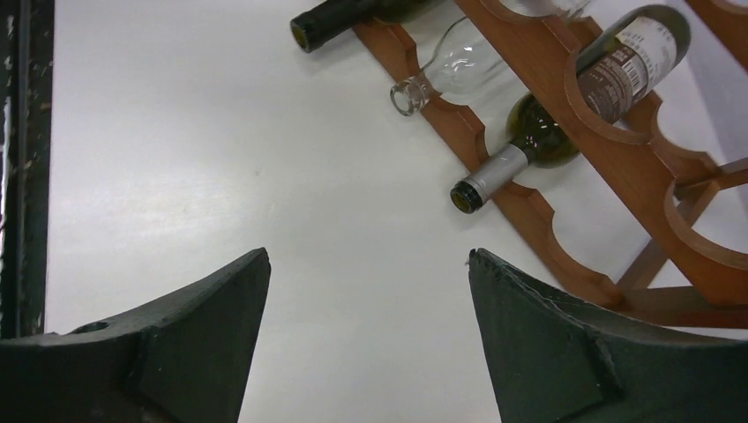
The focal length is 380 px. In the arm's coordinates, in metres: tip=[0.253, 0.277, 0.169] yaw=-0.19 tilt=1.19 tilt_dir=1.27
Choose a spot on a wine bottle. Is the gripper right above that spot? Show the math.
Wine bottle: pixel (466, 70)
Where the gripper would land: (311, 289)
Error right in the picture ≈ 0.118 m
Error up in the picture ≈ 0.189 m
Picture right, in the arm's axes = (cos(yaw), sin(yaw)) = (cos(-0.19), sin(-0.19)) = (0.982, -0.189)
Picture up, in the arm's axes = (-sin(yaw), cos(yaw)) = (0.189, 0.982)
Move = error right · picture right + error up · picture up = 0.118 · (0.982, -0.189) + 0.189 · (0.189, 0.982) = (0.152, 0.163) m
Goal = tip + move = (0.253, 0.277) + (0.152, 0.163) = (0.405, 0.440) m
Length of the move = √(0.152² + 0.163²) = 0.223 m
Lined up (within 0.02 m)? 0.223 ≥ 0.02, so no
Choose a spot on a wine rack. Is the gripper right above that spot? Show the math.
Wine rack: pixel (653, 172)
Where the gripper would land: (311, 289)
Error right in the picture ≈ 0.181 m
Error up in the picture ≈ 0.062 m
Picture right, in the arm's axes = (cos(yaw), sin(yaw)) = (cos(-0.19), sin(-0.19)) = (0.982, -0.189)
Picture up, in the arm's axes = (-sin(yaw), cos(yaw)) = (0.189, 0.982)
Move = error right · picture right + error up · picture up = 0.181 · (0.982, -0.189) + 0.062 · (0.189, 0.982) = (0.189, 0.027) m
Goal = tip + move = (0.253, 0.277) + (0.189, 0.027) = (0.442, 0.304) m
Length of the move = √(0.189² + 0.027²) = 0.191 m
Lined up (within 0.02 m)? 0.191 ≥ 0.02, so no
